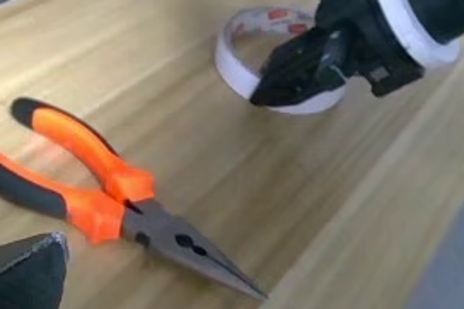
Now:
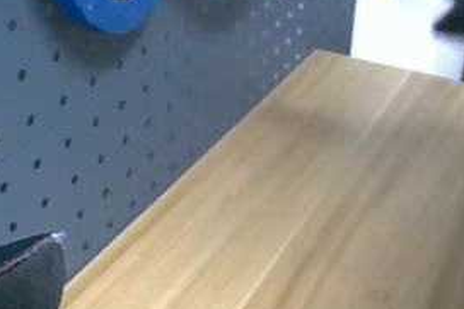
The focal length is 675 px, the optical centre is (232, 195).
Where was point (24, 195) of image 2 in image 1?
out of view
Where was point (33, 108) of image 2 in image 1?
out of view
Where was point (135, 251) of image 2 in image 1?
[32, 16]
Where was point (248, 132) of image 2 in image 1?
out of view
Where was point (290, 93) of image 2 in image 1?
out of view
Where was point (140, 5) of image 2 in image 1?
out of view
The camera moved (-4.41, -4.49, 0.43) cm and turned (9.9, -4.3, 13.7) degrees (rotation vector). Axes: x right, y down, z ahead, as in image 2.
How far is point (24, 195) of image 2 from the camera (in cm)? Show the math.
In image 1: out of view, so can't triangulate
Depth ≈ 33.7 cm
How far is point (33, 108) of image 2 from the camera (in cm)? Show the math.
In image 1: out of view, so can't triangulate
Depth ≈ 32.3 cm
